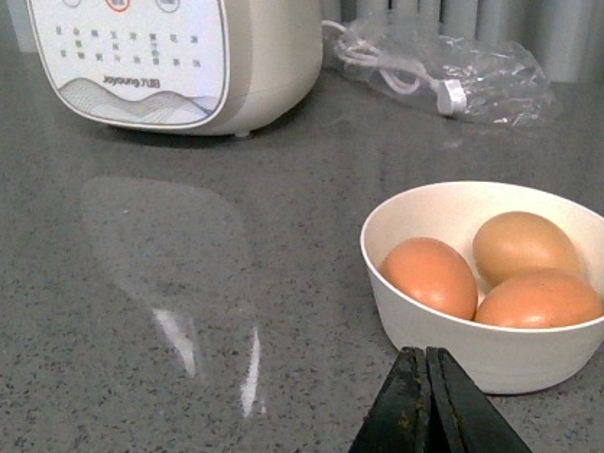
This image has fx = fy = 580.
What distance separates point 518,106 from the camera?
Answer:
That's 49.8 centimetres.
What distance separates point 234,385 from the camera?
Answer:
That's 24.3 centimetres.
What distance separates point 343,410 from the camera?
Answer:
That's 22.7 centimetres.
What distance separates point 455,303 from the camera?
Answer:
That's 22.8 centimetres.
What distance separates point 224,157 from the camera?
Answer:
That's 45.1 centimetres.
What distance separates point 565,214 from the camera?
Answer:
That's 27.0 centimetres.
